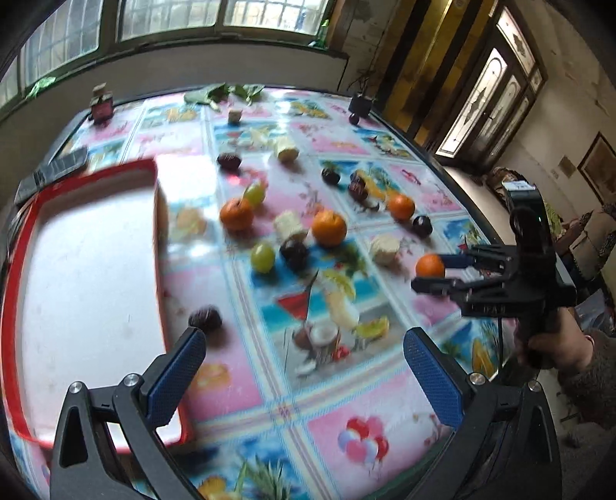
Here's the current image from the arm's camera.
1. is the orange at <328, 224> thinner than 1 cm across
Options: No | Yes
No
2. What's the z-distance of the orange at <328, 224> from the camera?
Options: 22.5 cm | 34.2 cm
22.5 cm
